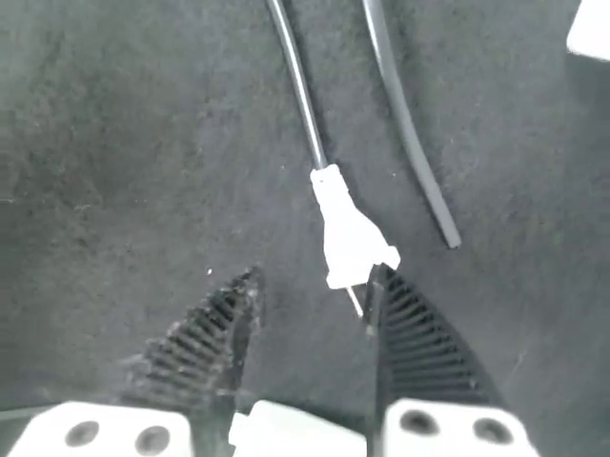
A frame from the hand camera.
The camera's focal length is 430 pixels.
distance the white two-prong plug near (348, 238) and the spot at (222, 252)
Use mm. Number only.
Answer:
45
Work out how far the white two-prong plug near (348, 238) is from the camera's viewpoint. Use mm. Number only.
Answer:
152
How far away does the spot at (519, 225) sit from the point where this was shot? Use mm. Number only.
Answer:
151
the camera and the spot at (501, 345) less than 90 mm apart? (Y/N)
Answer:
N
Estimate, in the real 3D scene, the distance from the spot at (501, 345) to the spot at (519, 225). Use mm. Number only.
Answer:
50
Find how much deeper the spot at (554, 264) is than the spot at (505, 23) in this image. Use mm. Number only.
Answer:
28
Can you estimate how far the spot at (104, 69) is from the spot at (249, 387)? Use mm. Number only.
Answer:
129
